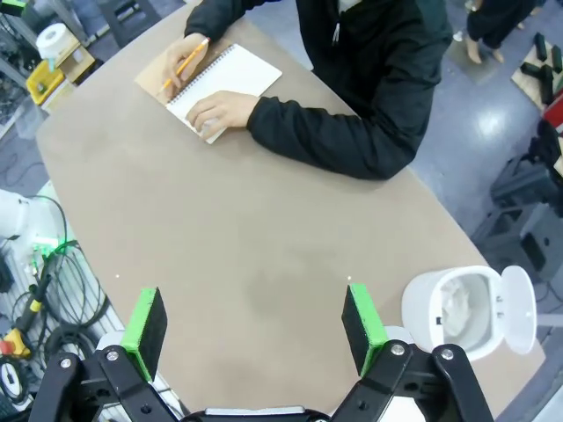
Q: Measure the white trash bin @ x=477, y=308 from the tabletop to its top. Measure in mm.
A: 229 mm
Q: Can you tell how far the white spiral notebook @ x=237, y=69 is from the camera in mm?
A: 619 mm
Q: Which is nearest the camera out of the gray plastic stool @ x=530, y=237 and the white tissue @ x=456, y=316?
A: the white tissue
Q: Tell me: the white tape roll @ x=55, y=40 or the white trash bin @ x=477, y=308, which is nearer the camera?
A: the white trash bin
